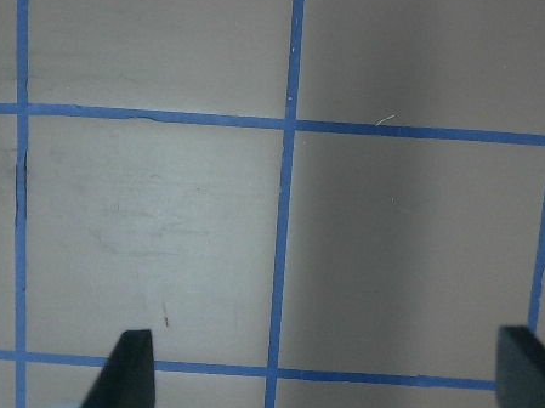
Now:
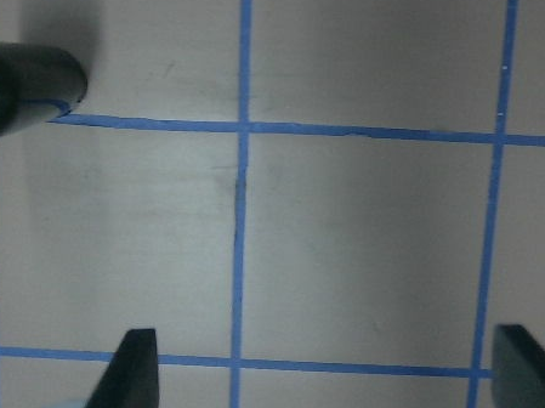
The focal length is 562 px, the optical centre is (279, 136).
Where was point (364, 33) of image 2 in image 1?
[145, 12]
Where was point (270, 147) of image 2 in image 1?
[50, 130]
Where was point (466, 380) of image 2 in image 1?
[263, 380]
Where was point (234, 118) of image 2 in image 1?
[13, 99]
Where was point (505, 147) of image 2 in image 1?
[297, 133]
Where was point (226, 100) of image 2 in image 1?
[4, 80]
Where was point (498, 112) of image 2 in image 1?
[287, 96]
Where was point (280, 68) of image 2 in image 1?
[59, 47]
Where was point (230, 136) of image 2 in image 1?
[8, 118]
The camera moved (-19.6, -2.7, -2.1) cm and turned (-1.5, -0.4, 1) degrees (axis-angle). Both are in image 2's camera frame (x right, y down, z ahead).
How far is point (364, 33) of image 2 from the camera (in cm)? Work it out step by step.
Match in image 1: (145, 12)
Lens distortion: small
With the camera's turn undone = (145, 12) rotated by (1.5, 0.4, -1) degrees = (146, -1)
Shift in x = 146 - 364 = -218 px
Pixels from centre = 146 - 279 = -133 px
Depth = (focal length * move right - pixels from centre * move ahead) / shift = (562 * (-19.6) - (-133) * (-2.1)) / (-218) = (-11015.2 - 279.3) / (-218) = -11294.5 / (-218) = 51.8 cm
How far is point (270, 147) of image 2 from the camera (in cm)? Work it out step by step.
Match in image 1: (50, 130)
Lens distortion: small
With the camera's turn undone = (50, 130) rotated by (1.5, 0.4, -1) degrees = (54, 119)
Shift in x = 54 - 270 = -216 px
Pixels from centre = 54 - 279 = -225 px
Depth = (focal length * move right - pixels from centre * move ahead) / shift = (562 * (-19.6) - (-225) * (-2.1)) / (-216) = (-11015.2 - 472.5) / (-216) = -11487.7 / (-216) = 53.2 cm
